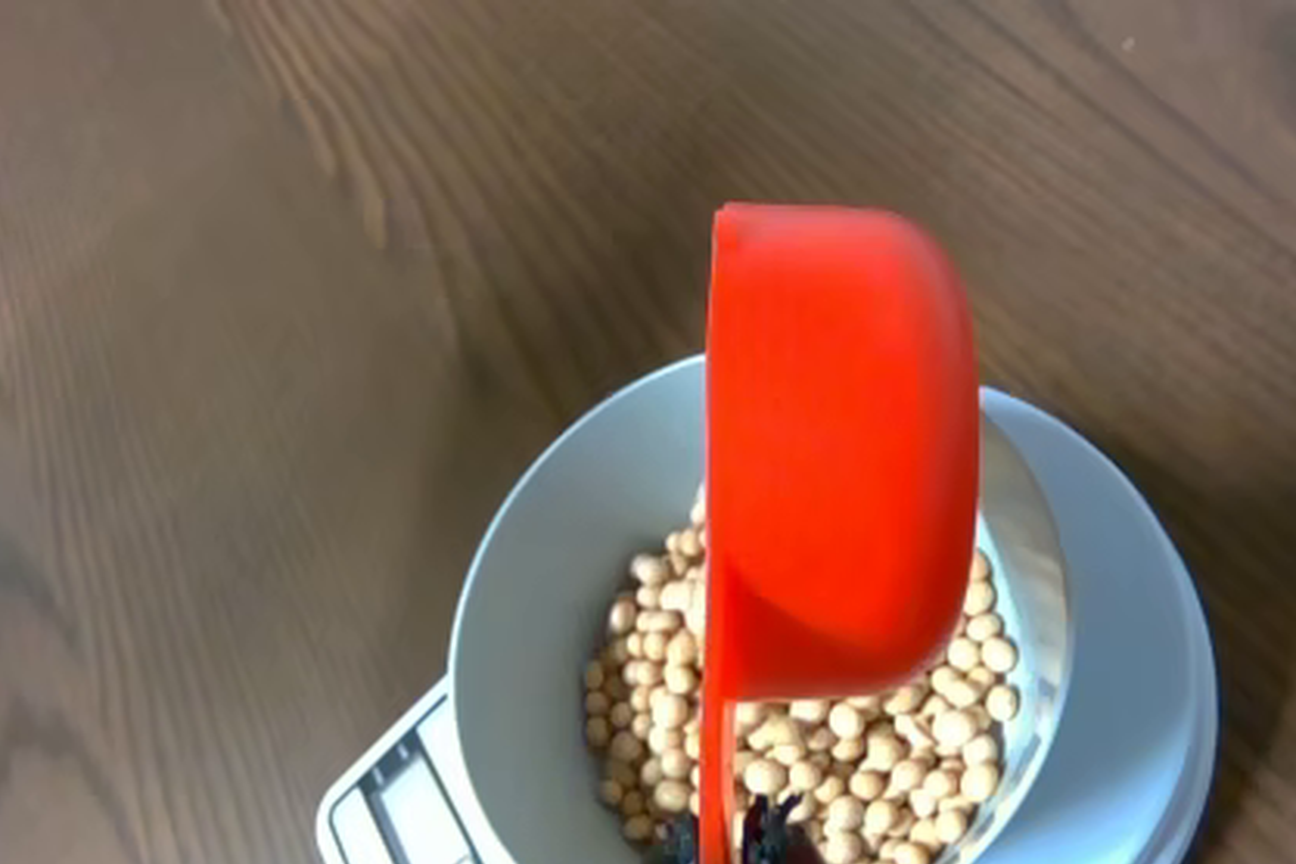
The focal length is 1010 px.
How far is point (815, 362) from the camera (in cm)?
9.9
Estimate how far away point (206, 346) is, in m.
0.420
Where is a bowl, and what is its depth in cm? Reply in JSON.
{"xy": [598, 501], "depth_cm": 22.6}
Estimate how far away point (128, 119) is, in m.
0.526
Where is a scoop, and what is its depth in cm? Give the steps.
Pixel: (840, 340)
Edges: (710, 557), (967, 560)
Size in the image = √((967 - 710)² + (560 - 557)²) = 257 px
Real size ≈ 2.6 cm
Depth = focal length × real size / size in the image = 1010 × 2.6 / 257 = 10.2 cm
